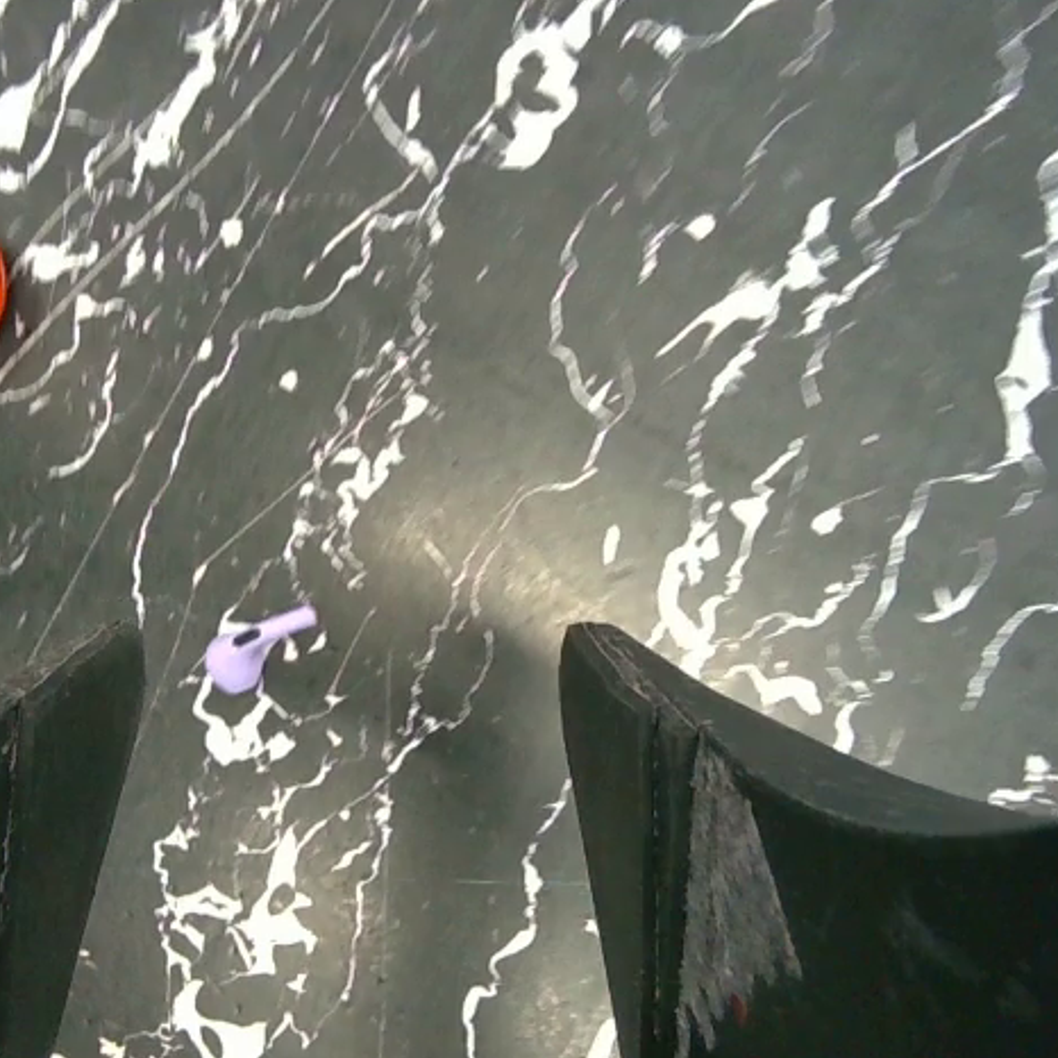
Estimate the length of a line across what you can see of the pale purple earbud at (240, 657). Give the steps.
Physical span: about 2.7 cm
Opposite edges: (214, 684), (286, 612)
Apparent span = sqrt((286 - 214)^2 + (684 - 612)^2) = 102 px
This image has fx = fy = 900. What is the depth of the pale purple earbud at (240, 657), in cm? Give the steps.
Depth = focal length * physical span / apparent span = 900 * 2.7 / 102 = 23.8 cm
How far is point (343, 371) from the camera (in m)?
0.26
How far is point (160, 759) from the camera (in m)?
0.25
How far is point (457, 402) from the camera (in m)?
0.25
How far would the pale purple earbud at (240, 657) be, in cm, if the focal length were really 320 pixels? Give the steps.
Depth = focal length * physical span / apparent span = 320 * 2.7 / 102 = 8.5 cm
